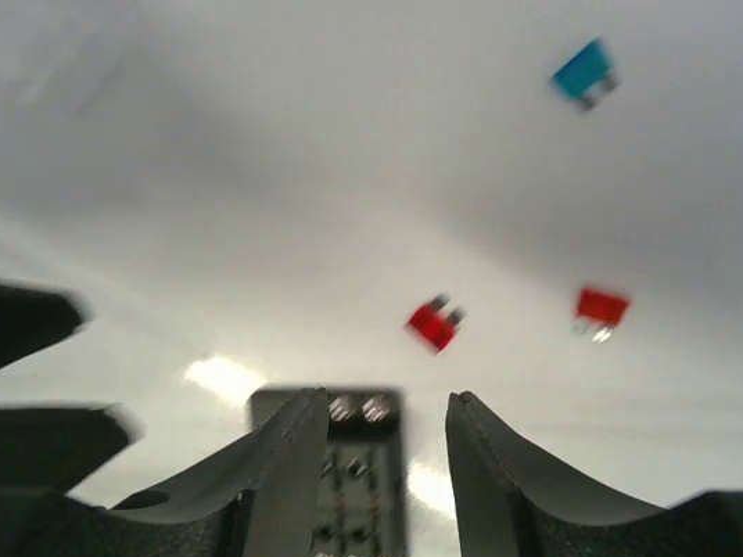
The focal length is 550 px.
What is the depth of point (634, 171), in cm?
20.4
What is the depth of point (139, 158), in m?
0.24
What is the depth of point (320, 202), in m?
0.23
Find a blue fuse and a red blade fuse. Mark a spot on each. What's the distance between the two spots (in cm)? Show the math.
Blue fuse: at (588, 72), depth ≈ 19.8 cm
Red blade fuse: at (600, 312), depth ≈ 21.5 cm
Offset across the image ≈ 8.8 cm
Depth offset = 21.5 - 19.8 = 1.7 cm
Distance = √(offset across the image² + depth offset²) = √(8.8² + 1.7²) = 9.0 cm
